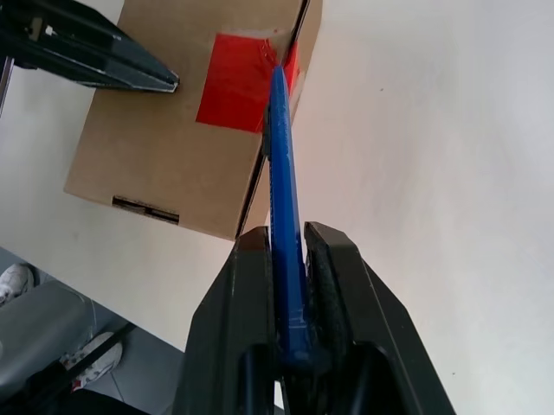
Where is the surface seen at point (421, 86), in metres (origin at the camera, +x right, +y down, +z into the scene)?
(0.099, -0.074, 0.217)

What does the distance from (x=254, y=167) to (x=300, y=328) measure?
94 millimetres

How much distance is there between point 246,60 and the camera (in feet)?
0.515

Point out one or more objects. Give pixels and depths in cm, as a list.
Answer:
- blue cutter (283, 199): 8.6 cm

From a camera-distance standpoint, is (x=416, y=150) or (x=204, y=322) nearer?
(x=204, y=322)

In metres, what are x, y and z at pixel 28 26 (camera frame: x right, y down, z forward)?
(-0.097, -0.073, 0.141)

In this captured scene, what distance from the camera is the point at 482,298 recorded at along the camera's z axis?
0.198 meters

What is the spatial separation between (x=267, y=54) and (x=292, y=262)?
114mm

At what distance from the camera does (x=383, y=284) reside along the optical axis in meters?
0.068

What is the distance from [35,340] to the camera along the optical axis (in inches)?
16.65

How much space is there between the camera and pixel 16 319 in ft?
1.396

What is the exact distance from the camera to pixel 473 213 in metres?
0.203

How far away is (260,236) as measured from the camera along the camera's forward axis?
83mm

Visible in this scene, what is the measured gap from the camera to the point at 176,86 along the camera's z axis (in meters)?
0.158

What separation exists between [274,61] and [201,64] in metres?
0.035

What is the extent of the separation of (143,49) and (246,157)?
0.065 metres

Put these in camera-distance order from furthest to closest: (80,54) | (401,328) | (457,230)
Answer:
(457,230)
(80,54)
(401,328)

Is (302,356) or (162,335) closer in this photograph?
(302,356)
